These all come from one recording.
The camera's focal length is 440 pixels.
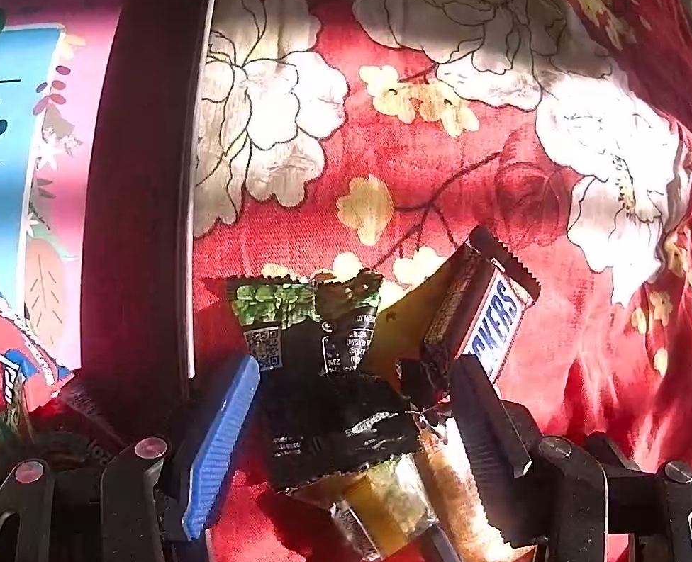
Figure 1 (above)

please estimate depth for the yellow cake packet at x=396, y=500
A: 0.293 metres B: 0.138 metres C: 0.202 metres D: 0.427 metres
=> B
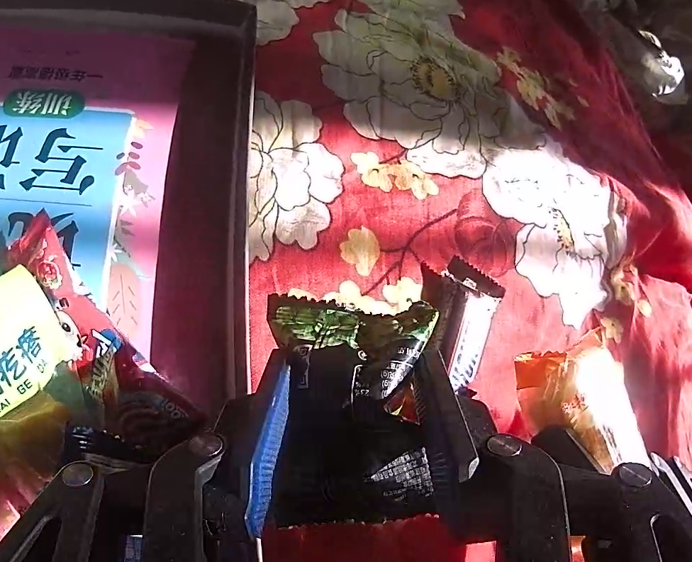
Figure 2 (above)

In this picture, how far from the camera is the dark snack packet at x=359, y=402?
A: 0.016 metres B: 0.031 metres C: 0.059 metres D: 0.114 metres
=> D
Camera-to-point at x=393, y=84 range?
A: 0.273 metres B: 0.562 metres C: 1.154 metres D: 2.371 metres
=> A
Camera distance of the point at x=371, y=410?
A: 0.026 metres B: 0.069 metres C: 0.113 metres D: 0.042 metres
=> C
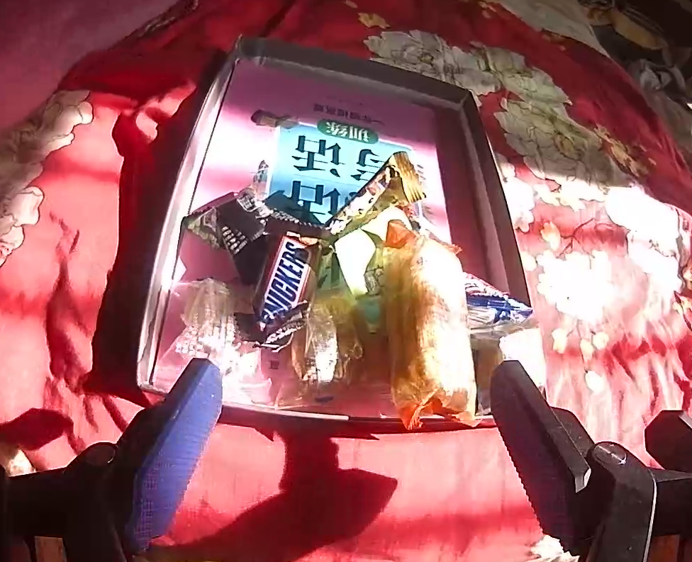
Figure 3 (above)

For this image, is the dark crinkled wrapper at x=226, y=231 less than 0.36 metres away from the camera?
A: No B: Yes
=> B
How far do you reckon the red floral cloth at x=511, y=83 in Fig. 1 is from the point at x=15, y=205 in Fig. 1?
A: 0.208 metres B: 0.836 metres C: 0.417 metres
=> A
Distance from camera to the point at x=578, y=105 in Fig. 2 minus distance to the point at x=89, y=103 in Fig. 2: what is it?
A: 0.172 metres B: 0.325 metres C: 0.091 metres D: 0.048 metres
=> A
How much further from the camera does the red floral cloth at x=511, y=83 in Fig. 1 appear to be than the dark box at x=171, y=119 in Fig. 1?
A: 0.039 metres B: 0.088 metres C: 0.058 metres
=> A
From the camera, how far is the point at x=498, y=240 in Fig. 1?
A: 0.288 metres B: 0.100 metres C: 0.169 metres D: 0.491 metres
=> C
